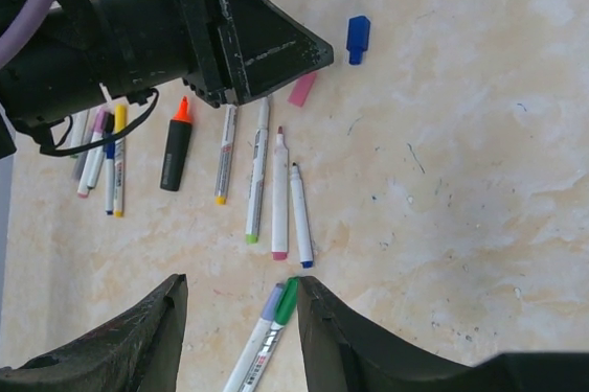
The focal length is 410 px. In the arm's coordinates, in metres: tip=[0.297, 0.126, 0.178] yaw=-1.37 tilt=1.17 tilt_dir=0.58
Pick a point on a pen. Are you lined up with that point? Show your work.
Pen: pixel (252, 346)
Where the gripper would land, going straight down: (407, 285)
Error right in the picture ≈ -0.131 m
Error up in the picture ≈ -0.051 m
Picture right, in the arm's axes = (cos(yaw), sin(yaw)) = (cos(-1.37), sin(-1.37)) = (0.199, -0.980)
Picture up, in the arm's axes = (-sin(yaw), cos(yaw)) = (0.980, 0.199)
Move = error right × picture right + error up × picture up = -0.131 × (0.199, -0.980) + (-0.051) × (0.980, 0.199) = (-0.076, 0.118) m
Target = tip + move = (0.297, 0.126) + (-0.076, 0.118) = (0.221, 0.244) m
Length of the move = √((-0.076)² + 0.118²) = 0.140 m
Lined up (within 0.02 m)? 0.140 ≥ 0.02, so no
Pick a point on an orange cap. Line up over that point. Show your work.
Orange cap: pixel (183, 113)
Where the gripper would land, going straight down: (407, 285)
Error right in the picture ≈ -0.215 m
Error up in the picture ≈ 0.175 m
Picture right, in the arm's axes = (cos(yaw), sin(yaw)) = (cos(-1.37), sin(-1.37)) = (0.199, -0.980)
Picture up, in the arm's axes = (-sin(yaw), cos(yaw)) = (0.980, 0.199)
Move = error right × picture right + error up × picture up = -0.215 × (0.199, -0.980) + 0.175 × (0.980, 0.199) = (0.129, 0.246) m
Target = tip + move = (0.297, 0.126) + (0.129, 0.246) = (0.426, 0.372) m
Length of the move = √(0.129² + 0.246²) = 0.278 m
Lined up already (within 0.02 m)? 0.278 ≥ 0.02, so no
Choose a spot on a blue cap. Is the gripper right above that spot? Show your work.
Blue cap: pixel (360, 24)
Where the gripper would land, going straight down: (407, 285)
Error right in the picture ≈ -0.018 m
Error up in the picture ≈ 0.190 m
Picture right, in the arm's axes = (cos(yaw), sin(yaw)) = (cos(-1.37), sin(-1.37)) = (0.199, -0.980)
Picture up, in the arm's axes = (-sin(yaw), cos(yaw)) = (0.980, 0.199)
Move = error right × picture right + error up × picture up = -0.018 × (0.199, -0.980) + 0.190 × (0.980, 0.199) = (0.183, 0.055) m
Target = tip + move = (0.297, 0.126) + (0.183, 0.055) = (0.480, 0.181) m
Length of the move = √(0.183² + 0.055²) = 0.191 m
Lined up (within 0.02 m)? 0.191 ≥ 0.02, so no
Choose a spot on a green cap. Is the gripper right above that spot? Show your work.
Green cap: pixel (288, 301)
Where the gripper would land, going straight down: (407, 285)
Error right in the picture ≈ -0.092 m
Error up in the picture ≈ -0.013 m
Picture right, in the arm's axes = (cos(yaw), sin(yaw)) = (cos(-1.37), sin(-1.37)) = (0.199, -0.980)
Picture up, in the arm's axes = (-sin(yaw), cos(yaw)) = (0.980, 0.199)
Move = error right × picture right + error up × picture up = -0.092 × (0.199, -0.980) + (-0.013) × (0.980, 0.199) = (-0.031, 0.088) m
Target = tip + move = (0.297, 0.126) + (-0.031, 0.088) = (0.266, 0.214) m
Length of the move = √((-0.031)² + 0.088²) = 0.093 m
Lined up (within 0.02 m)? 0.093 ≥ 0.02, so no
